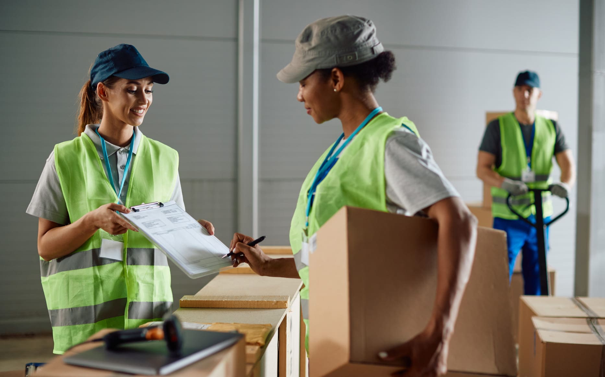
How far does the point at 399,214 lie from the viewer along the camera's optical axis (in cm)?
101

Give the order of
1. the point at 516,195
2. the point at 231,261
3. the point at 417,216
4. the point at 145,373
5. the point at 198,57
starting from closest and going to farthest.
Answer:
the point at 145,373, the point at 417,216, the point at 231,261, the point at 516,195, the point at 198,57

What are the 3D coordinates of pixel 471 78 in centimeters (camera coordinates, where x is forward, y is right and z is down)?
(434, 159, -103)

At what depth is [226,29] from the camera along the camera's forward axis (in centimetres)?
390

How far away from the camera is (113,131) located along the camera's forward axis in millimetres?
1710

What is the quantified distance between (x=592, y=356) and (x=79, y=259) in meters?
2.11

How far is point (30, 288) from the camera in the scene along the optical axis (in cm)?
369

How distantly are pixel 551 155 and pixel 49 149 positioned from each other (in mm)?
3912

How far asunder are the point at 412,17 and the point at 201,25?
1880mm

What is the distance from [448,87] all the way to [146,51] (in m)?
2.69

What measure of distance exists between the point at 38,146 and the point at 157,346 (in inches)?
132

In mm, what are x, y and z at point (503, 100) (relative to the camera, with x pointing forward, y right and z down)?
(4406, 1912, -839)

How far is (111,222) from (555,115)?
12.6 ft

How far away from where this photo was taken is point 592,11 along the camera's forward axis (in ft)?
12.4

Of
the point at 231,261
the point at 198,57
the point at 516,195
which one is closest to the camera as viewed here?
the point at 231,261

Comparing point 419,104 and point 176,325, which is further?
point 419,104

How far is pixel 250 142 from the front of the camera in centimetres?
397

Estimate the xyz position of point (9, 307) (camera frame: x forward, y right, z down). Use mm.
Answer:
(3678, -2330, 948)

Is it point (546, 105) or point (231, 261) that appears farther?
point (546, 105)

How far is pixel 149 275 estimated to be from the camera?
5.39ft

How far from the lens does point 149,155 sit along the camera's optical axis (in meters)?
1.74

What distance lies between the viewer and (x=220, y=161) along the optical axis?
3988mm

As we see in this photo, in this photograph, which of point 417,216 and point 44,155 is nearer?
point 417,216
